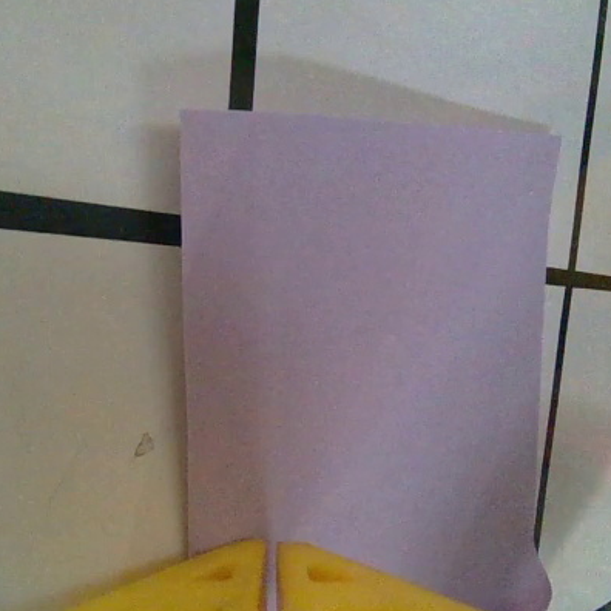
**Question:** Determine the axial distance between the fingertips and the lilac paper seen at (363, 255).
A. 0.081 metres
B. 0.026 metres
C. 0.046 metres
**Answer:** B

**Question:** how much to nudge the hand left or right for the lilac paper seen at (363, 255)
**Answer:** right: 0.015 metres

